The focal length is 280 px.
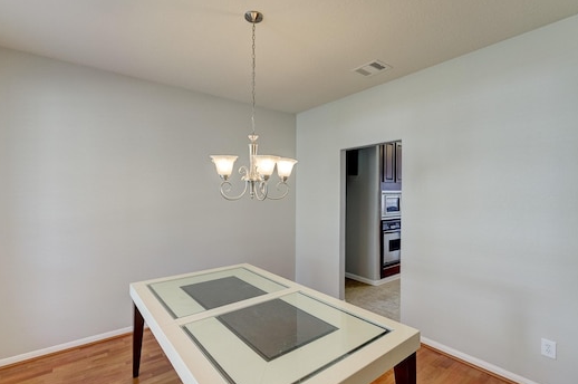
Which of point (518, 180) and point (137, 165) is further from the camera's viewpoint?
point (137, 165)

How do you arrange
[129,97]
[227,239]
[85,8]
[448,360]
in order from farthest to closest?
1. [227,239]
2. [129,97]
3. [448,360]
4. [85,8]

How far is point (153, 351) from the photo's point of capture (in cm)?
250

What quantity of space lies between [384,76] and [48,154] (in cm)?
319

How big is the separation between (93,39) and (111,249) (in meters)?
1.83

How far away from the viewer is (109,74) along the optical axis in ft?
9.06

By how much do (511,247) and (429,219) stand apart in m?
0.66

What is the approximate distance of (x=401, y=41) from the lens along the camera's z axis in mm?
2213

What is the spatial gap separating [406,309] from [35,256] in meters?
3.42

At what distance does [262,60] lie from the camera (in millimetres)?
2542

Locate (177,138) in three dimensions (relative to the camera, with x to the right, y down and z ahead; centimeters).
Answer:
(-123, -59, 314)

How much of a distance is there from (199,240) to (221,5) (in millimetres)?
2384

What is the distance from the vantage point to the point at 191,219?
3.24m

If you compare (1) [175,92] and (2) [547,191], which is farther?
(1) [175,92]

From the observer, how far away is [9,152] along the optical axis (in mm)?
2318

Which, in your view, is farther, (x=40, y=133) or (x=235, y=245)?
(x=235, y=245)

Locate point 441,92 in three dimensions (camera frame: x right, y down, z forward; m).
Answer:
(1.39, -0.91, 2.56)

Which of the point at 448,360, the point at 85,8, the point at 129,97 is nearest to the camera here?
the point at 85,8

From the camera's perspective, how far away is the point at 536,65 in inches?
80.3

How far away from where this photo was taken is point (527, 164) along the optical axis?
205cm

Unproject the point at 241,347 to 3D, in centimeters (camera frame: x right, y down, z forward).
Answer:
(-21, 71, 126)

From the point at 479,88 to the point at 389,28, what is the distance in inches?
37.3

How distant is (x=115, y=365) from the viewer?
229cm
